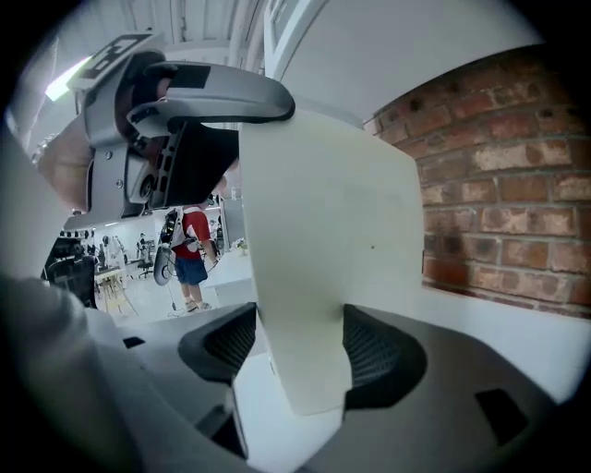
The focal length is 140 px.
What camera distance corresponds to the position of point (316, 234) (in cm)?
8.9

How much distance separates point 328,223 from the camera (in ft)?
0.302

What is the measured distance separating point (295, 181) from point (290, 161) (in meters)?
0.014

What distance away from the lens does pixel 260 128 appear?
0.238 feet

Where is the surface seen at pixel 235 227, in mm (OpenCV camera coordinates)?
(-1005, -151, 2115)

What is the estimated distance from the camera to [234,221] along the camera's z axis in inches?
82.79

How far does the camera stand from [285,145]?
79 mm

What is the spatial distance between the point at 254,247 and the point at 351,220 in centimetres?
6.9

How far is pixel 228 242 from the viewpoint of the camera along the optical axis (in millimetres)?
2082

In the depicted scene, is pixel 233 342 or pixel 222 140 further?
pixel 222 140

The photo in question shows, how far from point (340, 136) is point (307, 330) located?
0.484ft

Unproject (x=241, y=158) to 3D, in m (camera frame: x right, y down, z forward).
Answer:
(-0.033, -0.046, 0.071)

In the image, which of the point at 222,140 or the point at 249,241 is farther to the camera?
the point at 222,140

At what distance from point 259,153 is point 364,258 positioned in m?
0.103

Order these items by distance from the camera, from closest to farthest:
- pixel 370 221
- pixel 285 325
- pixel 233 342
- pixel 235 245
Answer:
pixel 233 342
pixel 285 325
pixel 370 221
pixel 235 245

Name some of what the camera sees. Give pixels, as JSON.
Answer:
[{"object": "red shirt", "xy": [190, 248]}]

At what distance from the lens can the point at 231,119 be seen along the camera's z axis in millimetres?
66

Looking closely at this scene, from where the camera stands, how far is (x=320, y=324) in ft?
0.298
